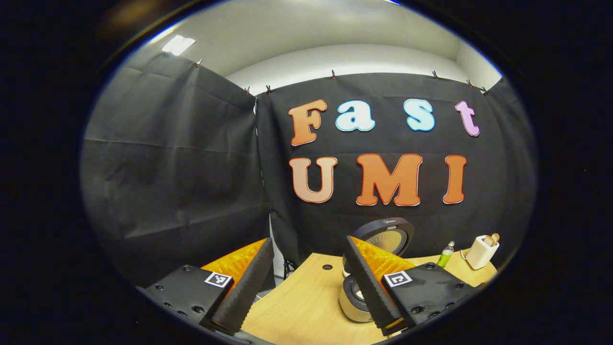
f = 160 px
how about the spot at (263, 156), is it farther than 74 centimeters from the camera
Yes or no?
Answer: Yes
How far are the spot at (231, 120) and the spot at (263, 156) from each other? No need to be exact. Use a full sentence.
Answer: Measured point to point, the spot at (231, 120) and the spot at (263, 156) are 39 centimeters apart.
How much more remote from the camera is the spot at (250, 149) than the spot at (229, 273)? No need to be exact. Use a full sentence.
Answer: Behind the spot at (229, 273), at a greater camera distance, sits the spot at (250, 149), by 97 centimeters.
What's the range from the camera to the spot at (231, 120)? No need to be exact. Use a full sentence.
Answer: The spot at (231, 120) lies at roughly 89 centimeters from the camera.
